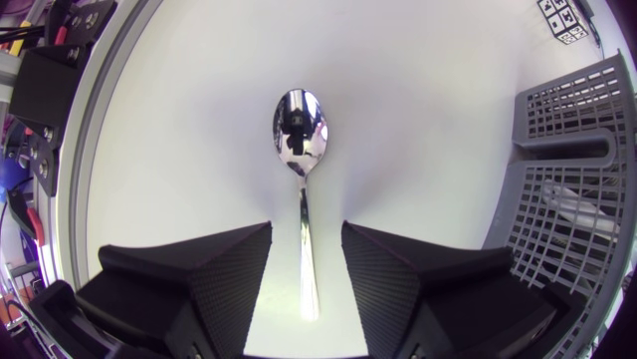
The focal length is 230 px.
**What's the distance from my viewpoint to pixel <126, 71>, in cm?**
12.4 cm

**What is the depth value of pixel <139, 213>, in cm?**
12.5 cm

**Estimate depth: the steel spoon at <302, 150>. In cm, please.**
12.9 cm

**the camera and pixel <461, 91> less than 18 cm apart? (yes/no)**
Yes

